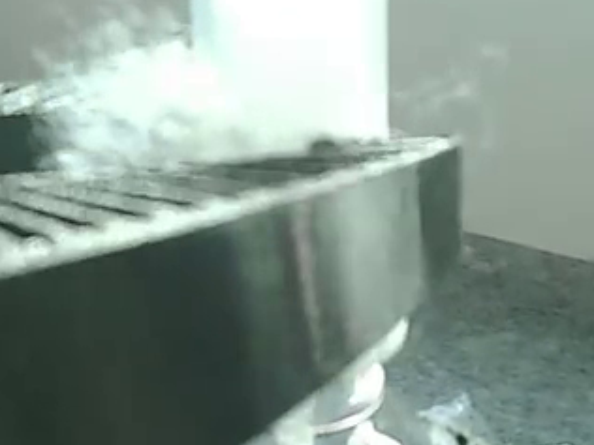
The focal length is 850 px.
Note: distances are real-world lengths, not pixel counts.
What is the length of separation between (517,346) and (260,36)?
33.0 cm

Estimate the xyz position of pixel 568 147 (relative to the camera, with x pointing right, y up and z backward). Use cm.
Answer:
(14.0, 3.9, -45.1)

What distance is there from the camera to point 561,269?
45.7 cm

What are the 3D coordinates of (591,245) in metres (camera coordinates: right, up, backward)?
(0.159, -0.013, -0.467)

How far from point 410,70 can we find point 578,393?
194 mm

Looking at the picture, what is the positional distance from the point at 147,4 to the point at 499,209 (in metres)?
0.235

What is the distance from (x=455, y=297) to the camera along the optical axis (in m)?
0.423

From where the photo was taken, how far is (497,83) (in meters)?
0.451

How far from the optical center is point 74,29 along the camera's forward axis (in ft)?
1.737

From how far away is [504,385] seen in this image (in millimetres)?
364

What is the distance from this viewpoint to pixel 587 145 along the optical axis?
44.7cm

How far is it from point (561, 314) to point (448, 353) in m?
0.072

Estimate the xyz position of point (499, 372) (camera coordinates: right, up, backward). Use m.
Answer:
(0.088, -0.066, -0.370)

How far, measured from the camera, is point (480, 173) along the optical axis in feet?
1.551

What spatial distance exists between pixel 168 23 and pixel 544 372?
0.954 ft

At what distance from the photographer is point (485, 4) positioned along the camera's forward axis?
43.7cm

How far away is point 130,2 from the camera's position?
0.508 m
